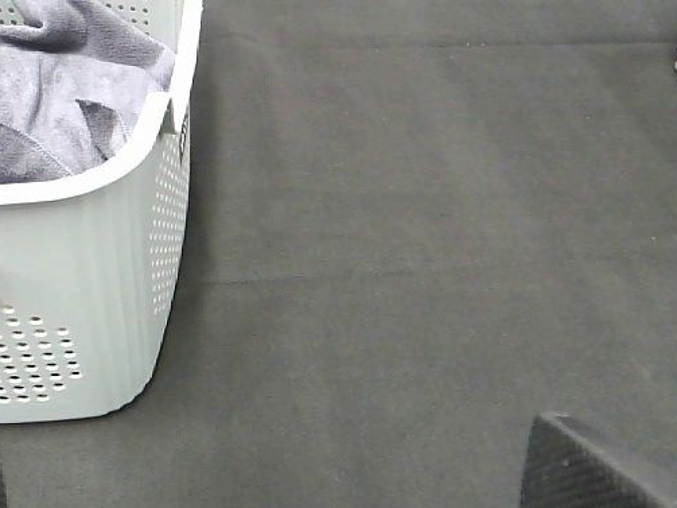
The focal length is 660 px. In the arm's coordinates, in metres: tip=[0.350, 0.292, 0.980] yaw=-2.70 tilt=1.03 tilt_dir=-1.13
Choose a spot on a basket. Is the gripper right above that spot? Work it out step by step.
Basket: at (76, 270)
Spot straight below the gripper: below the picture
Gap right in the picture ≈ -0.075 m
Gap up in the picture ≈ 0.135 m
Picture right, in the arm's axes = (cos(yaw), sin(yaw)) = (cos(-2.70), sin(-2.70)) = (-0.904, -0.427)
Picture up, in the arm's axes = (-sin(yaw), cos(yaw)) = (0.427, -0.904)
Move = gap right * picture right + gap up * picture up = -0.075 * (-0.904, -0.427) + 0.135 * (0.427, -0.904) = (0.125, -0.090) m
New position = tip + move = (0.350, 0.292) + (0.125, -0.090) = (0.475, 0.202) m
Distance to move = sqrt(0.125^2 + (-0.090)^2) = 0.154 m
Lined up (within 0.02 m)? 0.154 >= 0.02, so no
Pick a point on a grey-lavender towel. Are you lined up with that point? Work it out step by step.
Grey-lavender towel: at (35, 94)
Spot straight below the gripper: below the picture
Gap right in the picture ≈ -0.157 m
Gap up in the picture ≈ 0.367 m
Picture right, in the arm's axes = (cos(yaw), sin(yaw)) = (cos(-2.70), sin(-2.70)) = (-0.904, -0.427)
Picture up, in the arm's axes = (-sin(yaw), cos(yaw)) = (0.427, -0.904)
Move = gap right * picture right + gap up * picture up = -0.157 * (-0.904, -0.427) + 0.367 * (0.427, -0.904) = (0.299, -0.265) m
New position = tip + move = (0.350, 0.292) + (0.299, -0.265) = (0.649, 0.027) m
Distance to move = sqrt(0.299^2 + (-0.265)^2) = 0.400 m
Lined up (within 0.02 m)? 0.400 >= 0.02, so no
